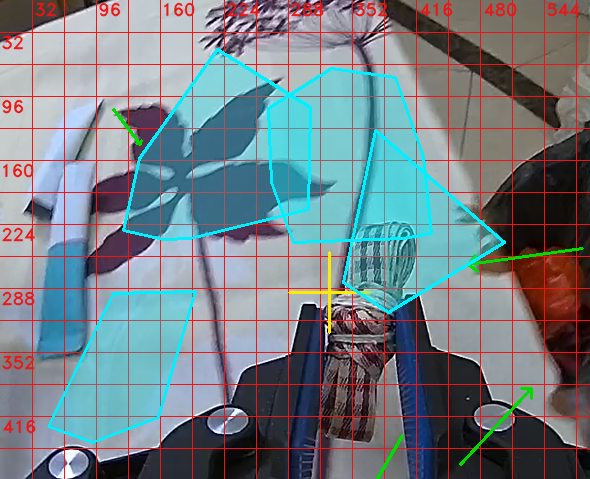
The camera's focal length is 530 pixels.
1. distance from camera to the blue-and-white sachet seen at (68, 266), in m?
Its depth is about 0.203 metres.
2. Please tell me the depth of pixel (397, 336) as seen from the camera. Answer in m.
The depth is 0.110 metres.
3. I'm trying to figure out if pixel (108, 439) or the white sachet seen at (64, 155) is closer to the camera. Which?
Pixel (108, 439) is the nearer one.
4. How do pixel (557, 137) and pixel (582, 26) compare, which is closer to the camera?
That's pixel (557, 137).
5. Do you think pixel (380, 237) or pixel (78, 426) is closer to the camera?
Pixel (380, 237) is nearer the lens.
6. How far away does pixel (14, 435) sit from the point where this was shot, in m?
0.167 metres.
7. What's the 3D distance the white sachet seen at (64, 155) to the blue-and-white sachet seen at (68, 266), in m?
About 0.077 metres apart.
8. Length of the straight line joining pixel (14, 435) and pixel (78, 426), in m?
Close to 0.030 metres.
